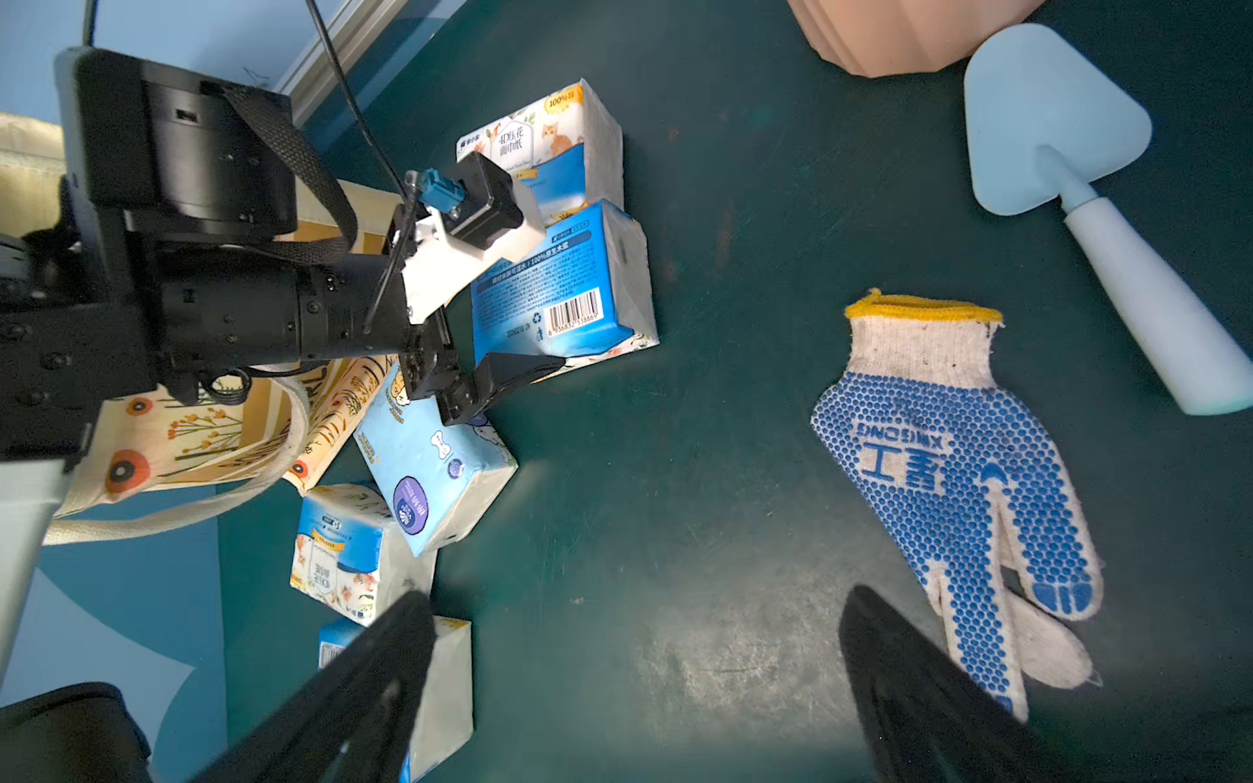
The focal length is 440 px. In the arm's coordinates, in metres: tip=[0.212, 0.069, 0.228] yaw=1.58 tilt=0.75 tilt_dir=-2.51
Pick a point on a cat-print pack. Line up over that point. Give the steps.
Cat-print pack: pixel (541, 135)
Where the gripper would land: (789, 497)
Error right in the picture ≈ -0.160 m
Error up in the picture ≈ 0.246 m
Picture right, in the arm's axes = (cos(yaw), sin(yaw)) = (cos(1.58), sin(1.58)) = (-0.009, 1.000)
Picture up, in the arm's axes = (-sin(yaw), cos(yaw)) = (-1.000, -0.009)
Move = error right × picture right + error up × picture up = -0.160 × (-0.009, 1.000) + 0.246 × (-1.000, -0.009) = (-0.245, -0.162) m
Goal = tip + move = (0.212, 0.069) + (-0.245, -0.162) = (-0.033, -0.093) m
Length of the move = √((-0.245)² + (-0.162)²) = 0.294 m
Lined up to begin with (within 0.02 m)? 0.294 ≥ 0.02, so no
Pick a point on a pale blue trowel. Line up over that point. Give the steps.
Pale blue trowel: pixel (1057, 135)
Where the gripper would land: (789, 497)
Error right in the picture ≈ 0.145 m
Error up in the picture ≈ 0.188 m
Picture right, in the arm's axes = (cos(yaw), sin(yaw)) = (cos(1.58), sin(1.58)) = (-0.009, 1.000)
Picture up, in the arm's axes = (-sin(yaw), cos(yaw)) = (-1.000, -0.009)
Move = error right × picture right + error up × picture up = 0.145 × (-0.009, 1.000) + 0.188 × (-1.000, -0.009) = (-0.189, 0.143) m
Goal = tip + move = (0.212, 0.069) + (-0.189, 0.143) = (0.023, 0.212) m
Length of the move = √((-0.189)² + 0.143²) = 0.237 m
Lined up to begin with (within 0.02 m)? 0.237 ≥ 0.02, so no
